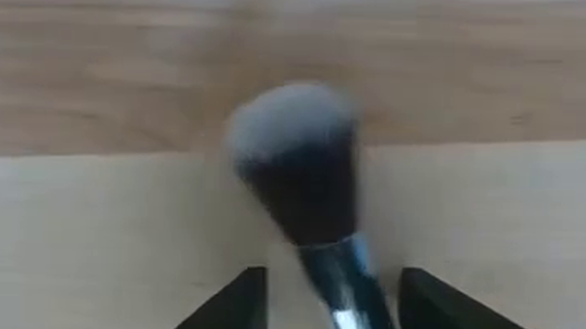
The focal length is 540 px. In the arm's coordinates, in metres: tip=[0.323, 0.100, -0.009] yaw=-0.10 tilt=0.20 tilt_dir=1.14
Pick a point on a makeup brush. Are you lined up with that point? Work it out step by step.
Makeup brush: at (324, 256)
Where the gripper would land: (337, 294)
Error right in the image ≈ -0.003 m
Error up in the image ≈ 0.009 m
Image right, in the arm's axes = (cos(yaw), sin(yaw)) = (cos(-0.10), sin(-0.10)) = (0.995, -0.100)
Image up, in the arm's axes = (-sin(yaw), cos(yaw)) = (0.100, 0.995)
Move = error right * image right + error up * image up = -0.003 * (0.995, -0.100) + 0.009 * (0.100, 0.995) = (-0.002, 0.009) m
Goal = tip + move = (0.323, 0.100) + (-0.002, 0.009) = (0.321, 0.109) m
Distance to move = sqrt((-0.002)^2 + 0.009^2) = 0.009 m
Lined up (within 0.02 m)? 0.009 < 0.02, so yes
